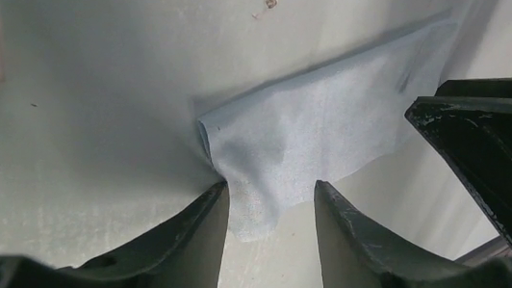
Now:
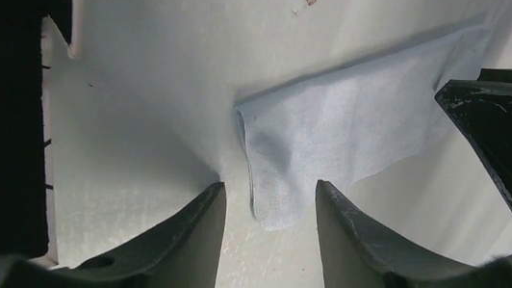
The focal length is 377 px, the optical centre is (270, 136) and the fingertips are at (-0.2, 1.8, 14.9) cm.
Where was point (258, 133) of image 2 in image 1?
[224, 143]
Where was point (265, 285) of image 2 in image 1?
out of view
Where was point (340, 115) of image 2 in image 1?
[309, 119]
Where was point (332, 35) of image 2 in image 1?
[295, 38]
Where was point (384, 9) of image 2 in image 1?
[348, 8]
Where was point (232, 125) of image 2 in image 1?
[195, 137]
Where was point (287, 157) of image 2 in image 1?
[257, 165]
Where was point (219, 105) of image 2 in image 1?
[180, 117]
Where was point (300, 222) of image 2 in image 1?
[277, 231]
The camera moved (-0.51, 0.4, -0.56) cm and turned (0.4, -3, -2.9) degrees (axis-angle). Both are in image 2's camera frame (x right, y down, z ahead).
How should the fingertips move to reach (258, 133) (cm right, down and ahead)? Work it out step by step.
In image 1: (224, 143)
Lens distortion: small
Without the rotation = (224, 143) rotated by (-0.4, 3, 2.9) degrees = (244, 144)
Disparity in x = 244 - 258 = -14 px
Pixels from centre = 244 - 270 = -26 px
Depth = (focal length × move right - pixels from centre × move ahead) / disparity = (377 × (-0.51) - (-26) × (-0.56)) / (-14) = (-192.27 - 14.56) / (-14) = -206.83 / (-14) = 14.8 cm
Right of the camera = (x - centre x) × depth / focal length = (258 - 270) × 14.8 / 377 = -0.5 cm
Down from the camera = (y - centre y) × depth / focal length = (133 - 136) × 14.8 / 377 = -0.1 cm
From the fingertips = (right, down, depth) - fingertips = (-0.5, -0.1, 14.8) - (-0.2, 1.8, 14.9) = (-0.3, -1.9, -0.1) cm
Between the fingers? maybe
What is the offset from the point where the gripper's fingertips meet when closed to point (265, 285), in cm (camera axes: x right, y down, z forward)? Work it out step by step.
In image 1: out of view, so can't triangulate
Depth by eye ≈ 20.8 cm
Right of the camera = (x - centre x) × depth / focal length = (265 - 270) × 20.8 / 377 = -0.3 cm
Down from the camera = (y - centre y) × depth / focal length = (285 - 136) × 20.8 / 377 = 8.2 cm
From the fingertips = (right, down, depth) - fingertips = (-0.3, 8.2, 20.8) - (-0.2, 1.8, 14.9) = (-0.1, 6.4, 5.9) cm
Between the fingers? no
